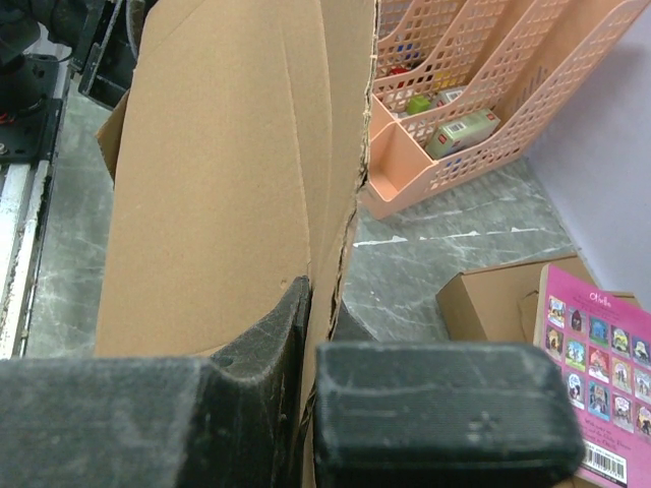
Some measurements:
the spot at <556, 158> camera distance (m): 0.657
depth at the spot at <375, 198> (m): 0.527
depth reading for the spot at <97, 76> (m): 0.363
